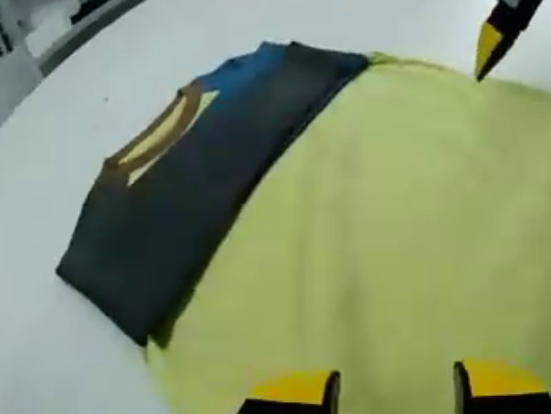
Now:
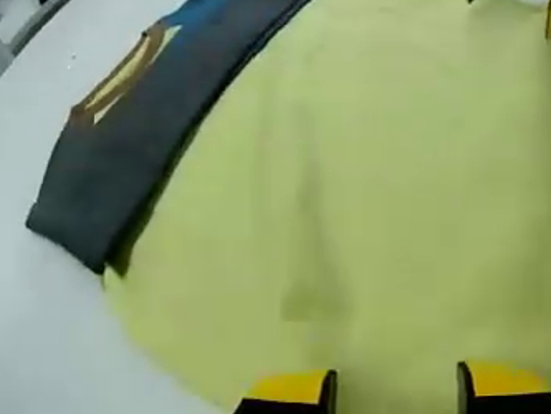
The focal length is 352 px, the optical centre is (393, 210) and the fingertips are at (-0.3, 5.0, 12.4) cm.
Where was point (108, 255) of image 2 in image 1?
[151, 328]
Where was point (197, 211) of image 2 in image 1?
[241, 296]
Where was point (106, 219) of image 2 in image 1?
[146, 290]
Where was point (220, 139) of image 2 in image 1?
[263, 226]
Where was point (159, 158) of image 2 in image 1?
[201, 234]
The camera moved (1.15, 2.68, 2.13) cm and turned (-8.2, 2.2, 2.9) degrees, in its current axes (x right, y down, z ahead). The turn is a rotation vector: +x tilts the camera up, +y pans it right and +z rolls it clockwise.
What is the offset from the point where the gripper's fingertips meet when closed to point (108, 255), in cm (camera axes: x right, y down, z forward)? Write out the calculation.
Same point in image 1: (151, 328)
Lens distortion: too large to triangulate
Estimated depth: about 15.5 cm
Right of the camera: about -16.8 cm
Down from the camera: about 2.7 cm
From the fingertips = (right, down, depth) - fingertips = (-16.8, 2.7, 15.5) - (-0.3, 5.0, 12.4) = (-16.5, -2.3, 3.1) cm
Between the fingers? no
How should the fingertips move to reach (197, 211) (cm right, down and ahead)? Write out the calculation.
Same point in image 1: (241, 296)
Lens distortion: too large to triangulate
Estimated depth: about 17.3 cm
Right of the camera: about -10.8 cm
Down from the camera: about 0.1 cm
From the fingertips = (right, down, depth) - fingertips = (-10.8, 0.1, 17.3) - (-0.3, 5.0, 12.4) = (-10.5, -4.9, 4.9) cm
Between the fingers? no
